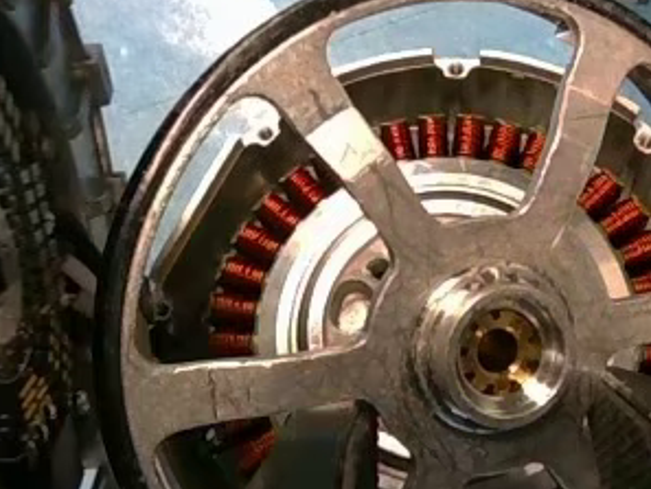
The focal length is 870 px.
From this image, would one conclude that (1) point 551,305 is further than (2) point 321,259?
No

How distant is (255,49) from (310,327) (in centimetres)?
4.0

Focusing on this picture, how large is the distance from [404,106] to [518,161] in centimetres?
1.8

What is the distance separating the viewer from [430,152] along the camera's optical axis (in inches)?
4.78

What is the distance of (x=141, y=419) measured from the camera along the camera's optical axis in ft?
0.307

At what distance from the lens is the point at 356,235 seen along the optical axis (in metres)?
0.116

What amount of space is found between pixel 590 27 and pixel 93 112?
0.070 metres

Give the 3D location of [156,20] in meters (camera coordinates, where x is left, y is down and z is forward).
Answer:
(0.034, -0.046, 0.184)

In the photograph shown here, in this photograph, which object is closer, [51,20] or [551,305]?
[551,305]

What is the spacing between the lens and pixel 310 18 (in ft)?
0.306

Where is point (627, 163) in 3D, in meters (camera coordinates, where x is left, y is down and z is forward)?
(-0.041, -0.011, 0.115)

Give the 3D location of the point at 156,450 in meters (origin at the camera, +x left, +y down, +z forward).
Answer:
(0.018, 0.023, 0.096)

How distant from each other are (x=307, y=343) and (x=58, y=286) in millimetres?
32

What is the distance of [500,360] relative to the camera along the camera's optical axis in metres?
0.094

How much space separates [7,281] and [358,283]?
0.044m

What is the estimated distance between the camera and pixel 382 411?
0.094 meters

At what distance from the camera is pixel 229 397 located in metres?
0.094

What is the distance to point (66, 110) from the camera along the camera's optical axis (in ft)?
0.389

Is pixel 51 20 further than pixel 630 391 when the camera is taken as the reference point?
Yes

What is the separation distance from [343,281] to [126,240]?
0.108 ft

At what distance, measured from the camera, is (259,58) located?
0.093 metres
